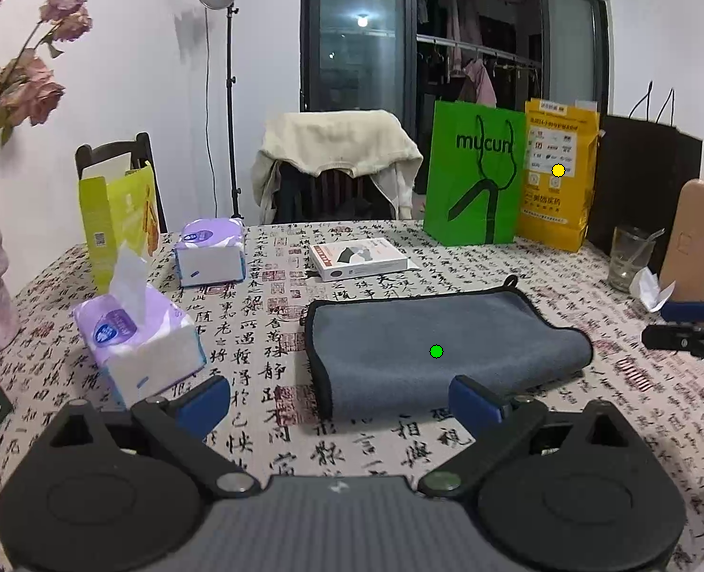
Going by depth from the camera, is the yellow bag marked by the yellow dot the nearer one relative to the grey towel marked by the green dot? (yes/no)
No
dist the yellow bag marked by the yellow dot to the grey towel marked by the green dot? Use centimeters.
52.0 cm
